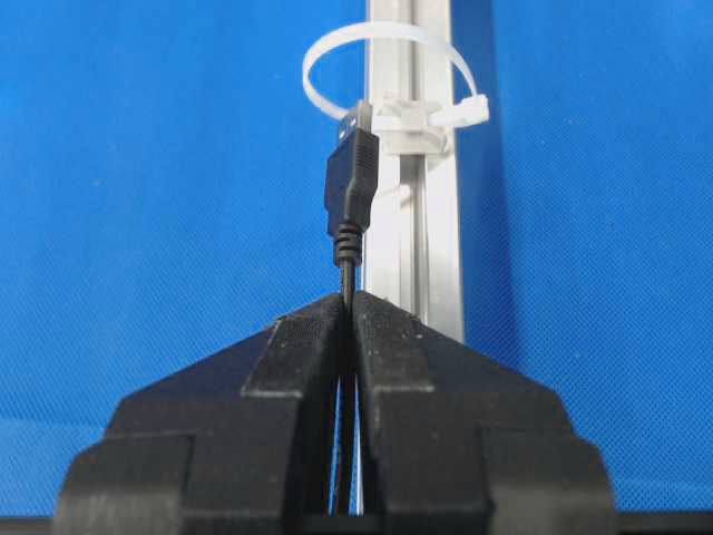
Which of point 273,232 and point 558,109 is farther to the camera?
point 558,109

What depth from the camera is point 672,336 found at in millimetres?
239

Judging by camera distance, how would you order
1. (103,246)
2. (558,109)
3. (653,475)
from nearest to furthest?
(653,475)
(103,246)
(558,109)

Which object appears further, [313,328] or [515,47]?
[515,47]

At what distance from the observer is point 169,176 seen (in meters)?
0.26

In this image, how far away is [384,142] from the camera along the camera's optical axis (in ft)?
0.76

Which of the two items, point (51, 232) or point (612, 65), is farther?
point (612, 65)

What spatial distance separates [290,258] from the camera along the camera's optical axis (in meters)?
0.25

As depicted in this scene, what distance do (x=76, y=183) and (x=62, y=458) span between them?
98 mm

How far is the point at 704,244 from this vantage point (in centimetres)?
25.4

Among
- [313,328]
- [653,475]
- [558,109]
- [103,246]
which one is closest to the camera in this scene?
[313,328]

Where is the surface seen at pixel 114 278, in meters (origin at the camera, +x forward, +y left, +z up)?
(0.243, 0.080, 0.000)

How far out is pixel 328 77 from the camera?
11.12 inches

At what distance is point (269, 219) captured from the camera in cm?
25.5

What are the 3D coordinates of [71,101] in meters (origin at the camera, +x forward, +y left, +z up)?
(0.274, 0.106, 0.067)

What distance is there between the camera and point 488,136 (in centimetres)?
27.1

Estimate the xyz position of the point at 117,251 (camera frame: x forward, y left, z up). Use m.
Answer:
(0.248, 0.080, 0.009)

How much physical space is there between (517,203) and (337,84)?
0.08 m

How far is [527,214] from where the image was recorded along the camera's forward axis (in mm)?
257

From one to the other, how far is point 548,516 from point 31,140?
0.25 metres

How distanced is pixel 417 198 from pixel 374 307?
0.10 metres

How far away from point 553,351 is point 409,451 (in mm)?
166

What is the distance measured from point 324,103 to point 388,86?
0.108 feet
